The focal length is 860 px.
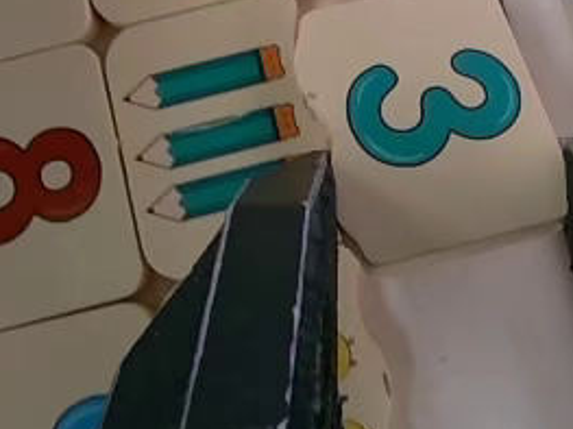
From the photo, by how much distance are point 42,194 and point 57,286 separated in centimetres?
1.2

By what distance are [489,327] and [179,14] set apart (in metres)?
0.060

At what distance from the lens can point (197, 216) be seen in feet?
0.376

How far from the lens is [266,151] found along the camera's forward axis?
4.48 inches

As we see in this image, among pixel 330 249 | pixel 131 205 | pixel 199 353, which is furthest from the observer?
pixel 131 205

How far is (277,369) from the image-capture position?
66 millimetres

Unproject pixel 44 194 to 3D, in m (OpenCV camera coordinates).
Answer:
(-0.032, -0.003, 0.117)

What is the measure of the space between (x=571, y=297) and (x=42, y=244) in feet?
0.230

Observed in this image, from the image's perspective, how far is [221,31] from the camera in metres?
0.117

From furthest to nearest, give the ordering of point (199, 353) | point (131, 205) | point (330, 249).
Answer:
point (131, 205)
point (330, 249)
point (199, 353)

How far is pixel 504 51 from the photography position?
101mm

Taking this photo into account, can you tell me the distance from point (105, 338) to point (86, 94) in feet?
0.107

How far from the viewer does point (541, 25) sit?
114mm

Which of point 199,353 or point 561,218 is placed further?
point 561,218

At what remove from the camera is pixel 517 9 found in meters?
0.114

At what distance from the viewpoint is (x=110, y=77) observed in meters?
0.118

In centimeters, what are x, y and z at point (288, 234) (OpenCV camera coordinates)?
(0.0, 0.2, 8.0)

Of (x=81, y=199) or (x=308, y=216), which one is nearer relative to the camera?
(x=308, y=216)

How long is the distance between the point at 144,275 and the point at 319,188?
0.035 m

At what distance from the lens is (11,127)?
11.8 centimetres

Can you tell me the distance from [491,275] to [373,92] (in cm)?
3.0

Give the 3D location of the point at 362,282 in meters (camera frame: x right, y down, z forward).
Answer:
(0.010, 0.009, 0.113)

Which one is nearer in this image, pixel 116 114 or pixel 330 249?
pixel 330 249
